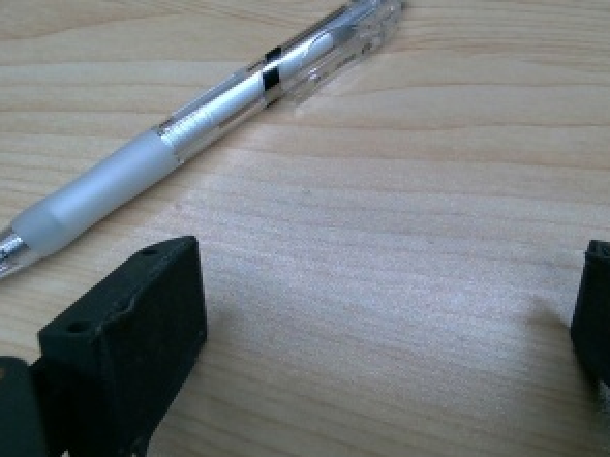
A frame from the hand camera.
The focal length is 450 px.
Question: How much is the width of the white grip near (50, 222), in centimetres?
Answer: Close to 1.0 centimetres.

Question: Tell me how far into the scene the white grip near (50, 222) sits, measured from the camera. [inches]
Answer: Estimated at 4.0 inches.

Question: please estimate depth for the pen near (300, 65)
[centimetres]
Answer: Maybe 12.8 centimetres.

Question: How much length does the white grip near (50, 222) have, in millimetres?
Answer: It measures roughly 38 millimetres.

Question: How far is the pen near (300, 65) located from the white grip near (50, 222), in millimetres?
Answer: It's about 76 millimetres.

